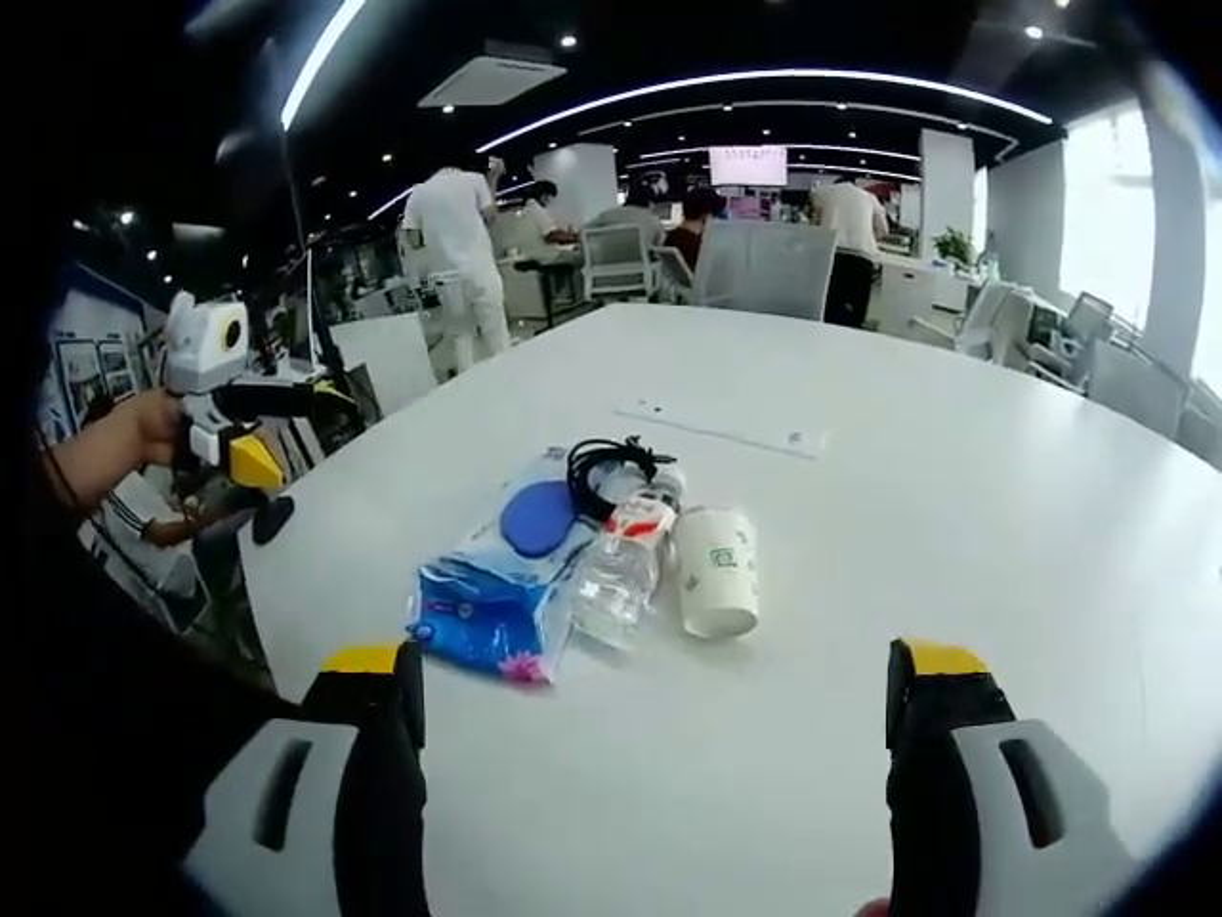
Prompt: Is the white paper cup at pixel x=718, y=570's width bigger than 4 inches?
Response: No

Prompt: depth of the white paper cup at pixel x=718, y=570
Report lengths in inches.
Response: About 10.6 inches

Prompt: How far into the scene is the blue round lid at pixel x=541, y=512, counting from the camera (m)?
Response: About 0.403 metres

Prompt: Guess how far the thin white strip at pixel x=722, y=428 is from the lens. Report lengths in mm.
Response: About 531 millimetres

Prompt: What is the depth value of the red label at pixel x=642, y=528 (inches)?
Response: About 12.4 inches

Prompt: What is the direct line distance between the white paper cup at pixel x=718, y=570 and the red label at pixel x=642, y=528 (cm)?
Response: About 7.4 centimetres

